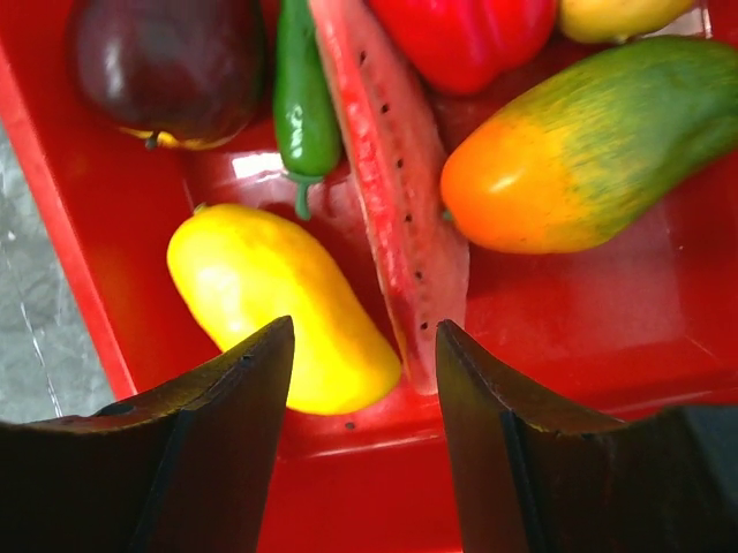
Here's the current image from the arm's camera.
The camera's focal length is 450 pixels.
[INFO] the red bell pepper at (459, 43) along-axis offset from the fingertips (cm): 8
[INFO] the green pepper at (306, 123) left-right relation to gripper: left
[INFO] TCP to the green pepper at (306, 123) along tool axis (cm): 9
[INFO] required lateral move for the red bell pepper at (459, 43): right
